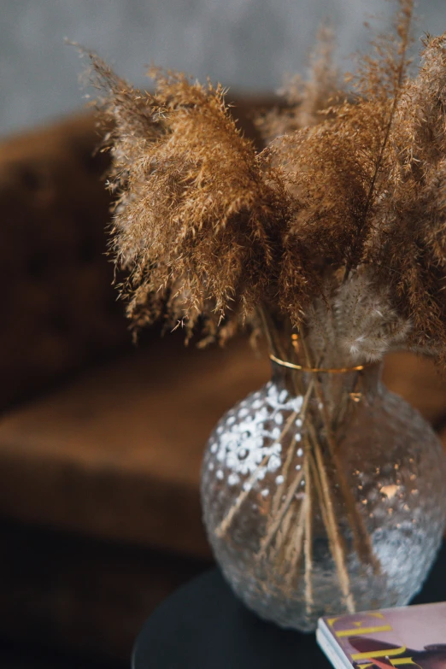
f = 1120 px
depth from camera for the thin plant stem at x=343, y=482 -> From the lens, the thin plant stem at x=343, y=482 is about 38.3 inches away.
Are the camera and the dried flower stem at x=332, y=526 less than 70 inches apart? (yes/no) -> Yes.
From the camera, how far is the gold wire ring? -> The photo places the gold wire ring at a depth of 38.3 inches.
